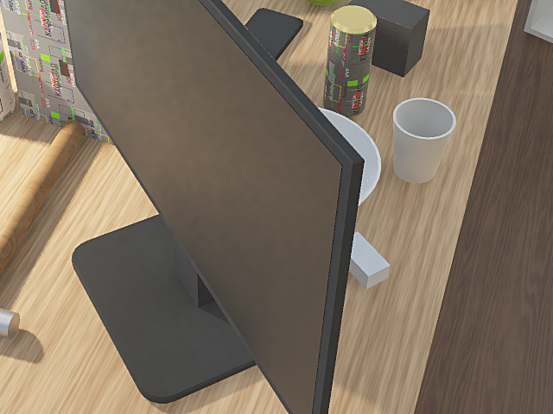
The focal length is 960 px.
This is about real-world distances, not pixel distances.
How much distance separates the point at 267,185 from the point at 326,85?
53.2 centimetres

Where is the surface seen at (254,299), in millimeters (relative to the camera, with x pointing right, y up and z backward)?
(-17, -74, -757)

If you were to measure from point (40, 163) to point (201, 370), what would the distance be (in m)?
0.331

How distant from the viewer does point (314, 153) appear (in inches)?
22.24

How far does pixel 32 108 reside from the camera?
1144 millimetres

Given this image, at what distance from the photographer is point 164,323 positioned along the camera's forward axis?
3.085 feet

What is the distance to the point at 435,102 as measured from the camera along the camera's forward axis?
42.66 inches

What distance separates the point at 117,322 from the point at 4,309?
0.393 feet

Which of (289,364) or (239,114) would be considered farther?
(289,364)

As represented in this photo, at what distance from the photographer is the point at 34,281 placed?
983 mm

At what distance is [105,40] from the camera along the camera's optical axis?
2.900ft

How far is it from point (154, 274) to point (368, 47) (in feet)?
1.198

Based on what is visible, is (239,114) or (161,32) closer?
(239,114)

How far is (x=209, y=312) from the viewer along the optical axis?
0.952 m

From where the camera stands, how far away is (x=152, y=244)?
3.318 ft

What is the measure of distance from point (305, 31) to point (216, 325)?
514 millimetres

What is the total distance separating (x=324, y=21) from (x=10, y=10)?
45.2cm

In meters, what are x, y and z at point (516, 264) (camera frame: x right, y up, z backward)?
(0.557, -0.134, -2.240)

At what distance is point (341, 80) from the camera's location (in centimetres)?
113.2

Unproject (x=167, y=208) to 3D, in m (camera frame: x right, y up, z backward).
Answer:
(-0.103, -0.001, -0.894)
